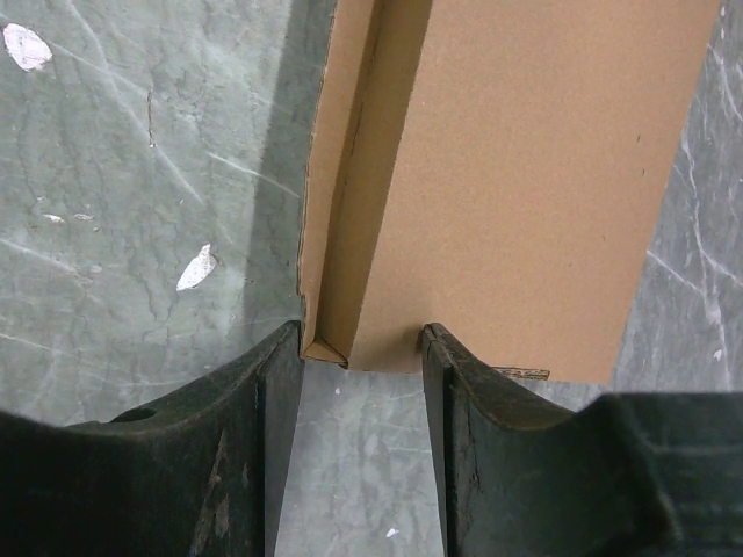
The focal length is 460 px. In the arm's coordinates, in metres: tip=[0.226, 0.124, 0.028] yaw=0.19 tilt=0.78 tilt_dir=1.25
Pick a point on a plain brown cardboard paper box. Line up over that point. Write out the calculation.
Plain brown cardboard paper box: pixel (496, 136)
Going straight down, the gripper lands at: (370, 326)
Offset right in the image ≈ 0.041 m
Offset up in the image ≈ 0.060 m
Image right, in the arm's axes = (cos(yaw), sin(yaw)) = (cos(0.19), sin(0.19)) = (0.982, 0.189)
Image up, in the arm's axes = (-sin(yaw), cos(yaw)) = (-0.189, 0.982)
Move = offset right × image right + offset up × image up = 0.041 × (0.982, 0.189) + 0.060 × (-0.189, 0.982) = (0.029, 0.067) m
New position = tip + move = (0.226, 0.124) + (0.029, 0.067) = (0.255, 0.191) m
Length of the move = √(0.029² + 0.067²) = 0.073 m
Lined up to begin with (within 0.02 m)? 0.073 ≥ 0.02, so no
